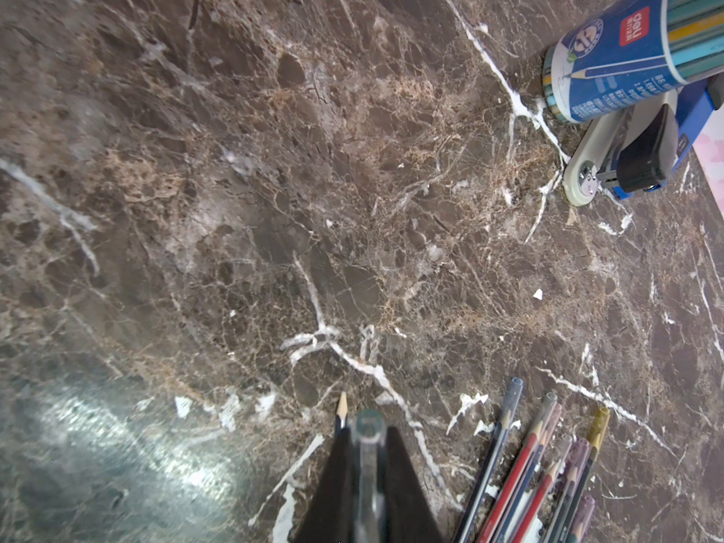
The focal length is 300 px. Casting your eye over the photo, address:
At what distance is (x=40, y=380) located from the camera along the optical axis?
13.3 centimetres

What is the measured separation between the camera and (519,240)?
243mm

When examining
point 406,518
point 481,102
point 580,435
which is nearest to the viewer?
point 406,518

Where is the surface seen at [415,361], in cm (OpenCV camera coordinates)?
(3.6, 5.8, 20.7)

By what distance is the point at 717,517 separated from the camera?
40.5 centimetres

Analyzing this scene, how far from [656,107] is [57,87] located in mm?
379

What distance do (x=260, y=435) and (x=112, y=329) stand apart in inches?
3.46

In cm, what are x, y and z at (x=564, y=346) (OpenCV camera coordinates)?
(18.1, 6.3, 26.9)

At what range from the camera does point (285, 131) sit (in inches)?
6.67

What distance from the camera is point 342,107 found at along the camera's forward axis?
0.182 meters

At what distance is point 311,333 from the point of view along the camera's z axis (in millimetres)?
178

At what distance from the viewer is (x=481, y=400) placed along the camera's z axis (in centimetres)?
23.2

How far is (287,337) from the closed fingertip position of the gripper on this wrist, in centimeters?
9.1

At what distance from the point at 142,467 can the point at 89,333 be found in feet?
0.213

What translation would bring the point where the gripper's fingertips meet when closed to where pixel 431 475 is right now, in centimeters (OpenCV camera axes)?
(4.7, 8.6, 12.0)

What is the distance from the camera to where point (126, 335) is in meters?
0.144

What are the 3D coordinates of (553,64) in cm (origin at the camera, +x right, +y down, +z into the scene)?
(15.2, -15.3, 23.7)

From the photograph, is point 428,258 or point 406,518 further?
point 428,258

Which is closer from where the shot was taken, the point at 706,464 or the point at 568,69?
the point at 568,69

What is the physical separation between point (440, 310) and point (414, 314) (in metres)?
0.022

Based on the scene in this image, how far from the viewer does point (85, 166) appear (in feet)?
0.448

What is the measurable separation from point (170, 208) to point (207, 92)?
5.8 centimetres

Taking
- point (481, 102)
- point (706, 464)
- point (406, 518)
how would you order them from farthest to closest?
point (706, 464) > point (481, 102) > point (406, 518)

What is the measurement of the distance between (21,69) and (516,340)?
319 mm

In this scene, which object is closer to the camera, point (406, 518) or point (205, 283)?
point (406, 518)

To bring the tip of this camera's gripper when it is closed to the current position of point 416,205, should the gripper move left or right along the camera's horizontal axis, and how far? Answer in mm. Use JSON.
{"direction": "right", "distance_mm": 35}

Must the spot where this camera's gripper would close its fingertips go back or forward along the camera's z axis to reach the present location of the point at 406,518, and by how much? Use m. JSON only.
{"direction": "back", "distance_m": 0.034}
